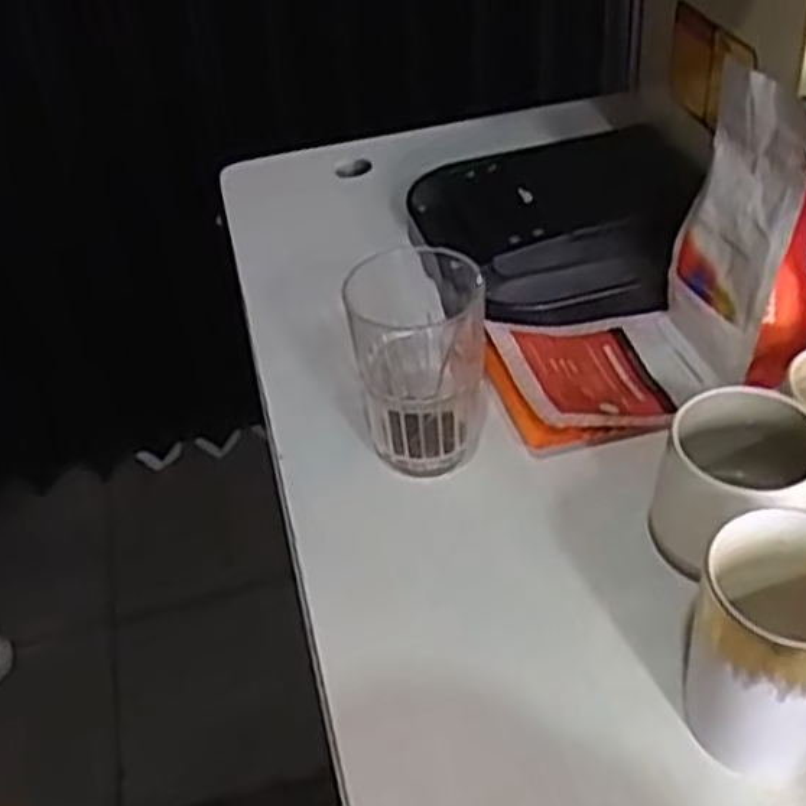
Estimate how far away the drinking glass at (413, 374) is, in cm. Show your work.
Edge pixels: (410, 244), (413, 477)
Actual size ≈ 13.8 cm
Size in pixels = √((413 − 410)² + (477 − 244)²) = 233 px
Focal length ≈ 1030 px
Depth = focal length × actual size / size in pixels = 1030 × 13.8 / 233 = 61.0 cm
